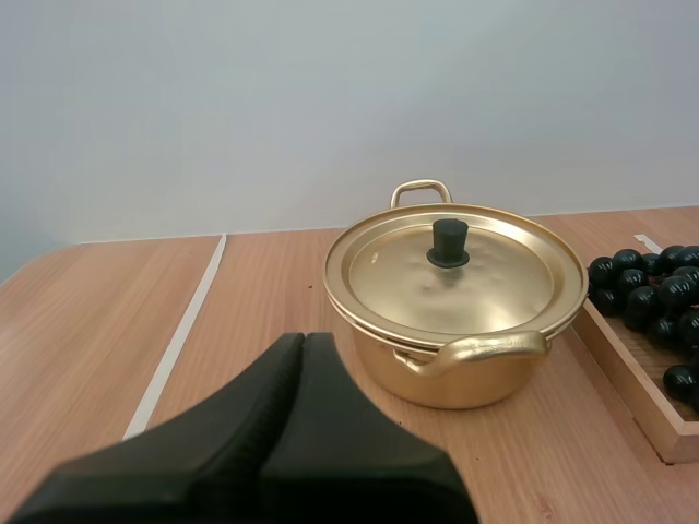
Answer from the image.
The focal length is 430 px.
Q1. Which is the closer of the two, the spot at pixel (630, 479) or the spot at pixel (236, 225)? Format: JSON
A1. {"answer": "spot at pixel (630, 479)"}

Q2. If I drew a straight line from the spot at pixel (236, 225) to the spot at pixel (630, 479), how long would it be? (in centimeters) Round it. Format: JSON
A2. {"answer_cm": 43}

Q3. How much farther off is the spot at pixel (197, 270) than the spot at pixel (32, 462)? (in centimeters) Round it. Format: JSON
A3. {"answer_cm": 18}

